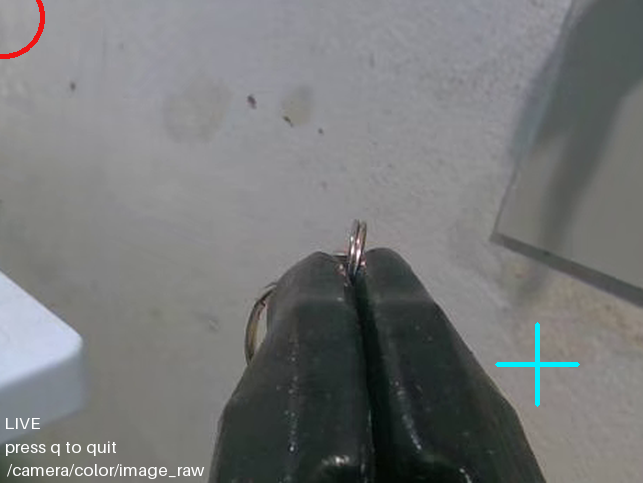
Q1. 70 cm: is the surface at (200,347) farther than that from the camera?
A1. No

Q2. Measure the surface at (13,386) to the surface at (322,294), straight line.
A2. 29.3 cm

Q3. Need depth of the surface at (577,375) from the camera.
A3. 27.2 cm

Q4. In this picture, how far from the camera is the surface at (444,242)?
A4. 30.3 cm

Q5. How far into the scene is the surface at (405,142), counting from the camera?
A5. 30.6 cm

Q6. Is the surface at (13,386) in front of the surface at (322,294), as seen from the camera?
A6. No

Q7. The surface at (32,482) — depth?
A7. 83.3 cm

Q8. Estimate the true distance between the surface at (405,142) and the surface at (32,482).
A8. 82.3 cm

